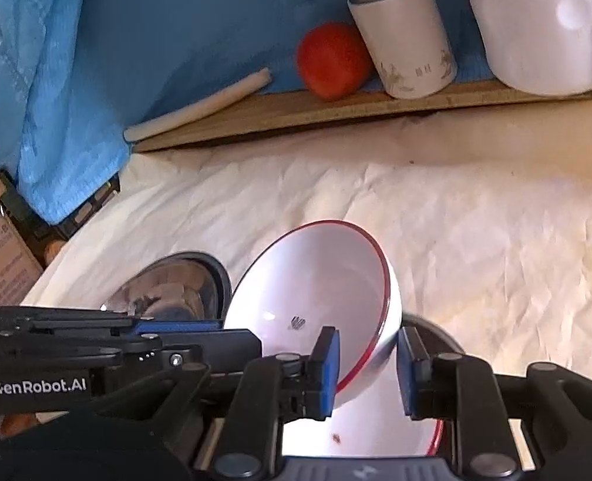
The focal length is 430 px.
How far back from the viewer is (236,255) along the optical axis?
16.09 inches

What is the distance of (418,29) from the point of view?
28.9 cm

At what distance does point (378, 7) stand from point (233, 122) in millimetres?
233

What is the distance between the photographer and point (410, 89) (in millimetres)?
329

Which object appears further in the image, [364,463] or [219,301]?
[219,301]

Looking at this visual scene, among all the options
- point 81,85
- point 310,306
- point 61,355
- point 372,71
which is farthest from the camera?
point 81,85

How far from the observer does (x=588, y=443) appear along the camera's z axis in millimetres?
51

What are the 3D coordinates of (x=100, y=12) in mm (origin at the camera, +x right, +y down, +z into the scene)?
(-258, -279, 454)

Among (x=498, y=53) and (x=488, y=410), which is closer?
(x=488, y=410)

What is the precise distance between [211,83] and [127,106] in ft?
0.441

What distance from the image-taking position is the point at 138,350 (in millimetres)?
151

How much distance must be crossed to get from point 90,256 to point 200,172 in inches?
7.38

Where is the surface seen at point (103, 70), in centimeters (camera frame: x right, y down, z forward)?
(-26.7, -22.3, 51.4)

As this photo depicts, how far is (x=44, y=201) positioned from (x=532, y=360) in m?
0.587

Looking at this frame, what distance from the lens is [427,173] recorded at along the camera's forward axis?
365 millimetres

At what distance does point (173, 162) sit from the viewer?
1.942ft

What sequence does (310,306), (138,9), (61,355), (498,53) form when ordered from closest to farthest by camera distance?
1. (61,355)
2. (310,306)
3. (498,53)
4. (138,9)

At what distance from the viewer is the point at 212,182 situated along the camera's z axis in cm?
52.8

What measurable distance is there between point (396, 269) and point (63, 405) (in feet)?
0.793

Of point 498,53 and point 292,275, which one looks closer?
point 292,275

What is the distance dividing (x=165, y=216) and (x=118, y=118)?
0.172 meters

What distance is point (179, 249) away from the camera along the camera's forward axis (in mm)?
461

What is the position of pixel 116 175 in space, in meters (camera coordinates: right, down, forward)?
(-0.283, -0.098, 0.635)
